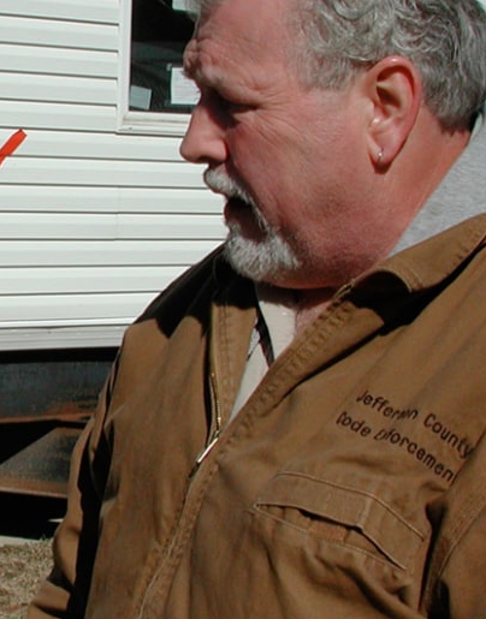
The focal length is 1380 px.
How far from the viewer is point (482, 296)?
1607mm

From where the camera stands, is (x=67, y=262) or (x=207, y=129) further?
(x=67, y=262)

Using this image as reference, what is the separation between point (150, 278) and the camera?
250 inches

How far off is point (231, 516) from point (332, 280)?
1.25ft

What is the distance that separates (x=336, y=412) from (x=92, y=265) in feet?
15.3

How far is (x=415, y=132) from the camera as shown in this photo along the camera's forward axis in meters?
1.76

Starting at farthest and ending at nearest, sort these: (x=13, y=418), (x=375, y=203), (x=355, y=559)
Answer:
(x=13, y=418) → (x=375, y=203) → (x=355, y=559)

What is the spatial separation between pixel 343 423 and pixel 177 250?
4.85 meters

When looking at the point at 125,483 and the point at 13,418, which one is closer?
the point at 125,483

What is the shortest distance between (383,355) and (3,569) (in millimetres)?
4565

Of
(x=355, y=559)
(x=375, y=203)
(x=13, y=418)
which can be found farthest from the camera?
(x=13, y=418)

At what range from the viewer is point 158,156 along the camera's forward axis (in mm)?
6321

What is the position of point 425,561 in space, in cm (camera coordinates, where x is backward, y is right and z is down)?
(-150, 20, 27)

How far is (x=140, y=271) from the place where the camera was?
6310 millimetres

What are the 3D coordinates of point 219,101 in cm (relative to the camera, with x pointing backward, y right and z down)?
(-189, -3, -29)

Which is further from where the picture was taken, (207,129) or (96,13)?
(96,13)

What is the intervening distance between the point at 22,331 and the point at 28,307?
0.12 m

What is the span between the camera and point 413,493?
1.51 metres

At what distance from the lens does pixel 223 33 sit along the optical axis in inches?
72.5

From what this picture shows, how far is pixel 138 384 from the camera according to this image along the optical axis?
210cm

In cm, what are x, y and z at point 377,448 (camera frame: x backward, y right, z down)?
(-155, 15, 16)

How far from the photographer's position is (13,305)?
599cm

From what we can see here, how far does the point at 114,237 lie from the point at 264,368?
443 centimetres
